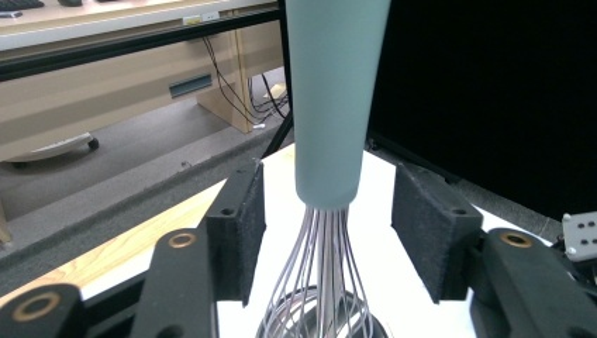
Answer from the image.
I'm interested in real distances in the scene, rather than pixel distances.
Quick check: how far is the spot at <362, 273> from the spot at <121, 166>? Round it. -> 159 centimeters
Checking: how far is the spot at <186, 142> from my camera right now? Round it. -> 176 centimeters
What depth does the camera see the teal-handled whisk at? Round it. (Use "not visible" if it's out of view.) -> 8 centimeters
